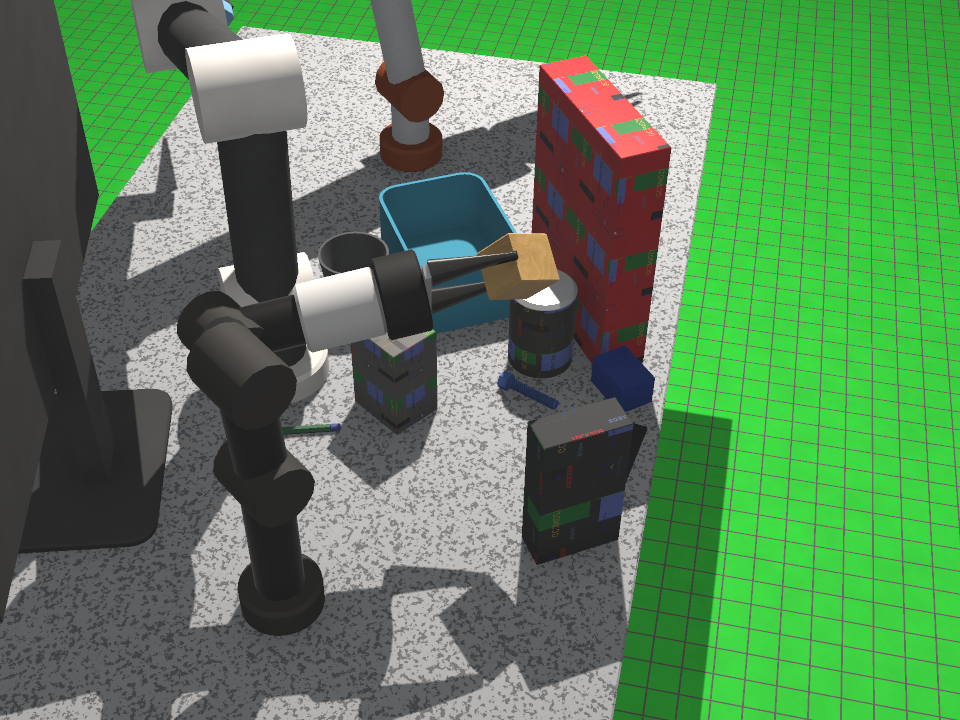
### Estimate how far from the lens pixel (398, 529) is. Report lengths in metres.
1.29

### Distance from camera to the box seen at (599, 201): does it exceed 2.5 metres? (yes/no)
no

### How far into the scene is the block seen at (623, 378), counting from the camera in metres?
1.40

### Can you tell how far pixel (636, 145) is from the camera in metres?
1.28

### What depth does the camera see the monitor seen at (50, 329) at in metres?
1.18

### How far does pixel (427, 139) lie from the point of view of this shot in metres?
1.75

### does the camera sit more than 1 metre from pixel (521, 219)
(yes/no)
yes

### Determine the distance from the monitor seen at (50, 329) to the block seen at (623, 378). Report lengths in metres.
0.60

